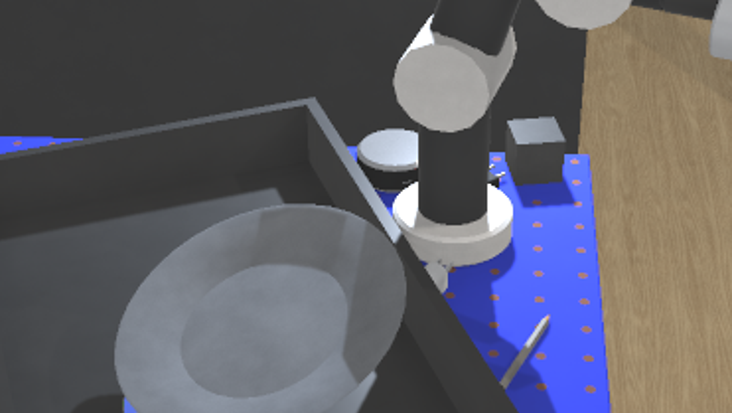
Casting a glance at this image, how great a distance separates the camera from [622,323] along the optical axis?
9.278 ft

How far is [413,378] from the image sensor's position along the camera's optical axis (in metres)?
1.321

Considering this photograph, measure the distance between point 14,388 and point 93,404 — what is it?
0.079 metres

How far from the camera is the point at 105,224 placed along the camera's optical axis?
1533mm

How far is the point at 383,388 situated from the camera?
4.297 feet

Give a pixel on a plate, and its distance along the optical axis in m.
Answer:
(261, 323), 1.283 m

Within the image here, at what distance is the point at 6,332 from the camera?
4.524 ft

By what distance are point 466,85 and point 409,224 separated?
7.05 inches

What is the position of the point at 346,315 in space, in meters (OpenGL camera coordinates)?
(-0.017, -0.094, -1.263)

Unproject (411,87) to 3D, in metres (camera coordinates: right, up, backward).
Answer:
(0.043, 0.112, -1.379)

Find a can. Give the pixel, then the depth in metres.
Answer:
(389, 159), 1.576 metres

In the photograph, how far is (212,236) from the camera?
4.464 ft

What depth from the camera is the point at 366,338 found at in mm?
1226

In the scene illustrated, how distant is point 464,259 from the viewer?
4.793 feet

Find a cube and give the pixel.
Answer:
(535,151)

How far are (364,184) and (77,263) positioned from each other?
304mm
